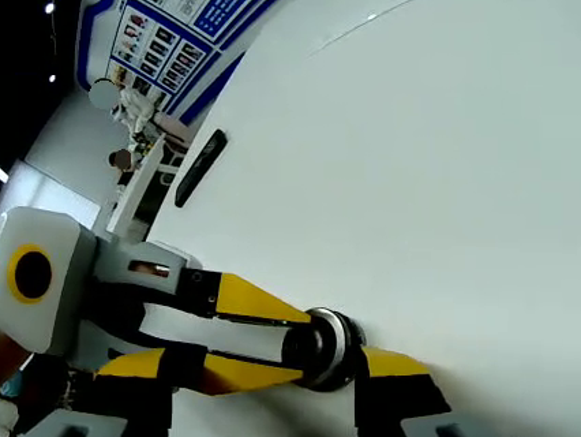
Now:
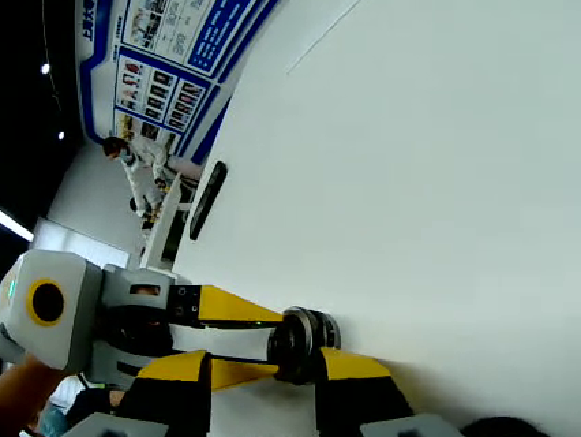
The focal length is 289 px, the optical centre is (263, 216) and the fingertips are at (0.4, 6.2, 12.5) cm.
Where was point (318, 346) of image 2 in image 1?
[352, 350]
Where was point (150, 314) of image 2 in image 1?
[152, 297]
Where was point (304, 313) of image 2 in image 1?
[335, 316]
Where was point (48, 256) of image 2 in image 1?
[37, 216]
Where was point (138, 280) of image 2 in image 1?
[140, 256]
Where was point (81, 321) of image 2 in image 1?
[67, 297]
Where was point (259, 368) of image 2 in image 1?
[278, 371]
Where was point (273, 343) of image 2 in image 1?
[292, 345]
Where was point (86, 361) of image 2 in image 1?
[70, 343]
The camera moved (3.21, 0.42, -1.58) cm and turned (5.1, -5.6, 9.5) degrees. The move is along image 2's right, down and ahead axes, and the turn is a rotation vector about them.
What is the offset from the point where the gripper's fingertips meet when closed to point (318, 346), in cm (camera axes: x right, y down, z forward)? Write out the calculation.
Match in image 1: (352, 350)
Lens distortion: large, but it has little effect on this depth
With the camera's turn undone = (352, 350) rotated by (-5.1, 5.6, -9.5) degrees = (414, 368)
Shift in x = 414 - 318 = 96 px
Pixels from centre = 414 - 263 = 151 px
Depth = (focal length * move right - pixels from centre * move ahead) / shift = (289 * 3.21 - 151 * (-1.58)) / 96 = (927.69 - (-238.58)) / 96 = 1166.27 / 96 = 12.1 cm
Right of the camera ≈ 2.5 cm
Down from the camera ≈ 6.0 cm
Offset = (right, down, depth) - fingertips = (2.5, 6.0, 12.1) - (0.4, 6.2, 12.5) = (2.1, -0.2, -0.4) cm
Between the fingers? maybe
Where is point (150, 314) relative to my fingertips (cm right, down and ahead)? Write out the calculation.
Match in image 1: (152, 297)
Lens distortion: too large to triangulate
Depth ≈ 16.2 cm
Right of the camera ≈ -7.0 cm
Down from the camera ≈ 6.0 cm
Offset = (right, down, depth) - fingertips = (-7.0, 6.0, 16.2) - (0.4, 6.2, 12.5) = (-7.4, -0.2, 3.7) cm
Between the fingers? no
